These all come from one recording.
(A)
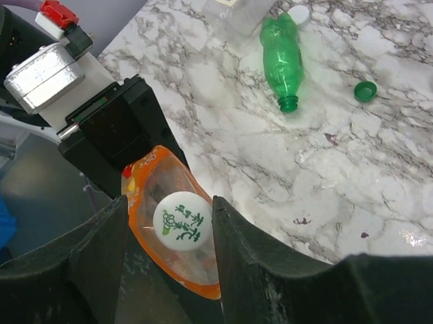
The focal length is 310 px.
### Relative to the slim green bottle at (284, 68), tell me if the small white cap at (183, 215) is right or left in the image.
left

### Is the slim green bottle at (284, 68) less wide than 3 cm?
no

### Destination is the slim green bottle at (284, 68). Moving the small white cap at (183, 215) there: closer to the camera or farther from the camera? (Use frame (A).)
farther

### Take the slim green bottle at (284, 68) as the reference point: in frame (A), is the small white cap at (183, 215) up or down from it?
down

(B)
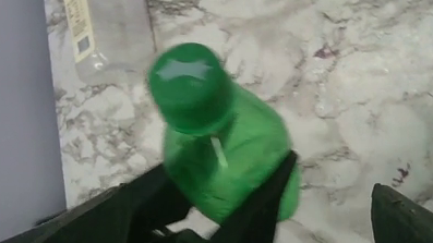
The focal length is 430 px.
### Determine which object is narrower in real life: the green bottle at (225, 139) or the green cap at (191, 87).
the green cap

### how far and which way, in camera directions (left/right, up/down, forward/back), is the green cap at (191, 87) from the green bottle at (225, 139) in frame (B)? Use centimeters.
0.9 cm left, 1.8 cm up and 3.2 cm back

